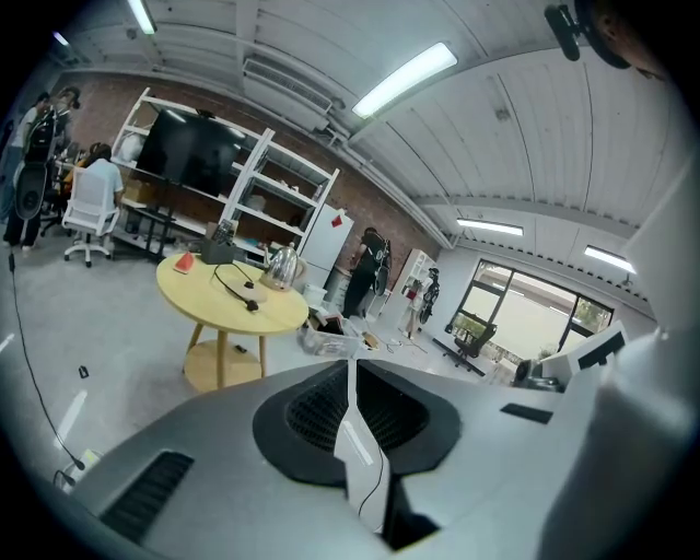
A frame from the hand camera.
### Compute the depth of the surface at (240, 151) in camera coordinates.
177.7 centimetres.

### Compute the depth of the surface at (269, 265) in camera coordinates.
69.1 centimetres.

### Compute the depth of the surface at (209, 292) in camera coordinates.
41.0 centimetres.

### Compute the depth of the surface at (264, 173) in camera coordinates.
207.4 centimetres.

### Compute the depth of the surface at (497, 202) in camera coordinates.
197.1 centimetres.

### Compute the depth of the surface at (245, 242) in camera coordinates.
191.2 centimetres.

